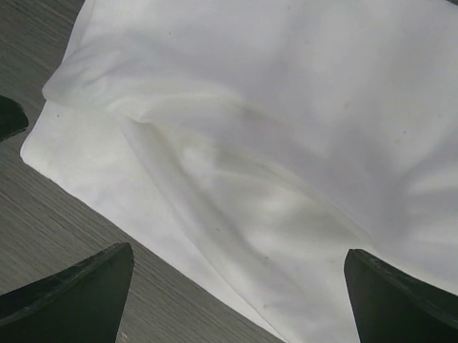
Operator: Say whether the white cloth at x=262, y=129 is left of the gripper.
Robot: No
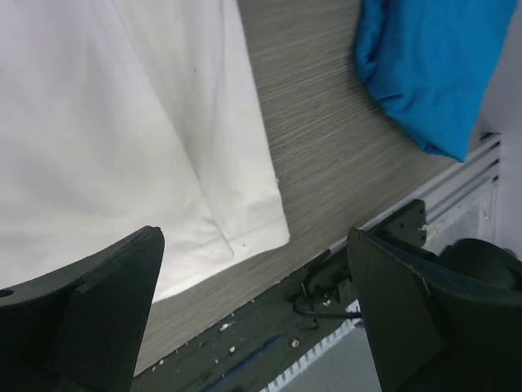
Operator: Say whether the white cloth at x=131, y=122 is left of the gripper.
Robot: Yes
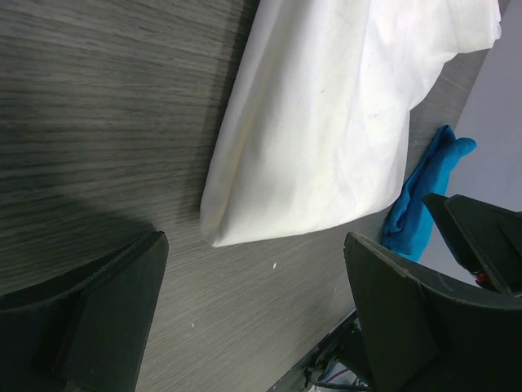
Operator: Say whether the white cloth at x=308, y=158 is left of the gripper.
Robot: No
